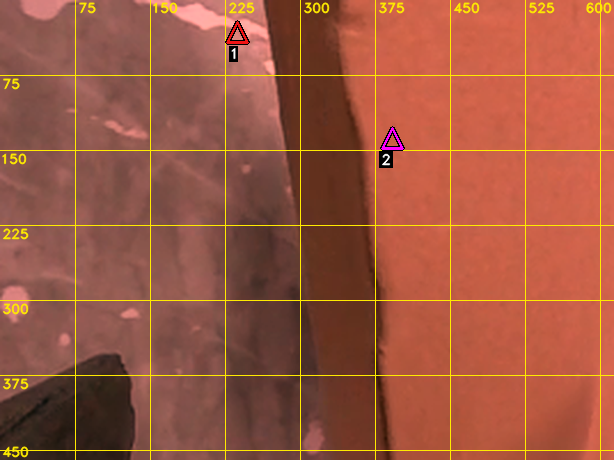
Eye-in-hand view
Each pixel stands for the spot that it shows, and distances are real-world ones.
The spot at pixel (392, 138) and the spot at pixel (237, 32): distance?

0.189 m

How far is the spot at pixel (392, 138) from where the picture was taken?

0.081 m

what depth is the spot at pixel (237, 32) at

0.262 m

